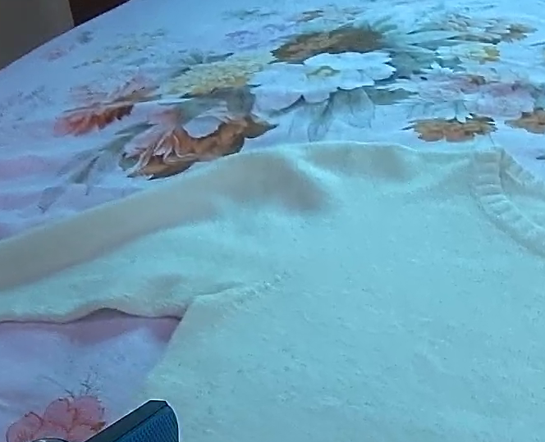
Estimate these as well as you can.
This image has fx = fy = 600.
How far is point (442, 326) from me, looking through this camera? Don't use digits. Answer: twenty-seven centimetres
What's the camera-distance offset of point (196, 2) beyond point (491, 183)? Don't use digits. Answer: sixty centimetres
In this image, is point (458, 354) over 50 centimetres away from the camera? Reply YES or NO. Answer: NO
How much farther from the camera is point (67, 3) than point (285, 4)? Don't use digits. Answer: one hundred seventy centimetres
